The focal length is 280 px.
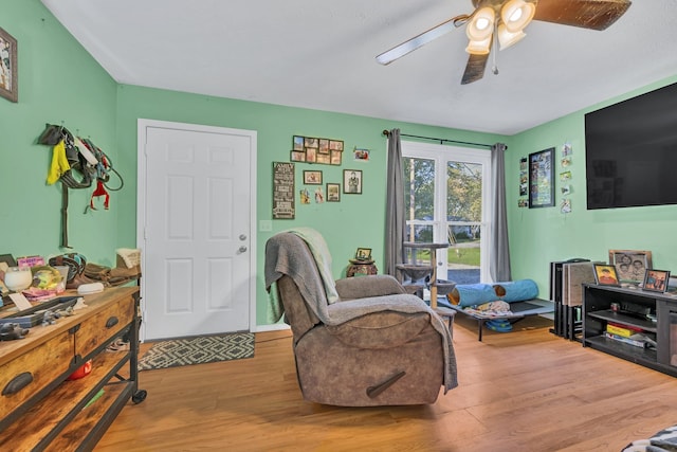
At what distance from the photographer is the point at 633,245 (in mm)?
2592

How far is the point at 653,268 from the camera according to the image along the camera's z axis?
2.46 meters

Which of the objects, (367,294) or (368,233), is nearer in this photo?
(367,294)

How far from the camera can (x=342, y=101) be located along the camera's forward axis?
2846 millimetres

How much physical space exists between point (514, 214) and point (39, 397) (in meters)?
4.49

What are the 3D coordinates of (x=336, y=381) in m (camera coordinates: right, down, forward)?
(-0.01, 0.82, 1.50)

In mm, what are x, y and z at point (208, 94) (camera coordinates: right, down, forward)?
(-1254, -1270, 2730)

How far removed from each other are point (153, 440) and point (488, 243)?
3.92 metres

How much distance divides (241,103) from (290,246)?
80.3 inches

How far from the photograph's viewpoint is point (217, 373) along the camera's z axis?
2.04 metres

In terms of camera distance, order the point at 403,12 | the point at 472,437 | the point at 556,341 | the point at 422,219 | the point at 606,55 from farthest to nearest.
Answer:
the point at 422,219
the point at 556,341
the point at 606,55
the point at 403,12
the point at 472,437

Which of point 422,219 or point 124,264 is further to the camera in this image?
point 422,219

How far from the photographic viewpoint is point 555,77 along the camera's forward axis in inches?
94.0

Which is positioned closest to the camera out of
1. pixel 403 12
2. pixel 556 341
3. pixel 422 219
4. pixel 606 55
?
pixel 403 12

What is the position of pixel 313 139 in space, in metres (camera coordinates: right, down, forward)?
(-0.27, -0.93, 3.02)

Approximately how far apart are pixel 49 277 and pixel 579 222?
4.34 m

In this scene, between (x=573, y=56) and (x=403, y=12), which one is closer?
(x=403, y=12)

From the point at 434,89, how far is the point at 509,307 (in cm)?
242

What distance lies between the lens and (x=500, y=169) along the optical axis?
3.68 meters

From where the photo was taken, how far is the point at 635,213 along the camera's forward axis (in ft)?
8.46

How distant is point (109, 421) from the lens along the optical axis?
4.62ft

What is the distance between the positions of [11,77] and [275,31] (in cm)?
140

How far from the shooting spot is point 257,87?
2.58m
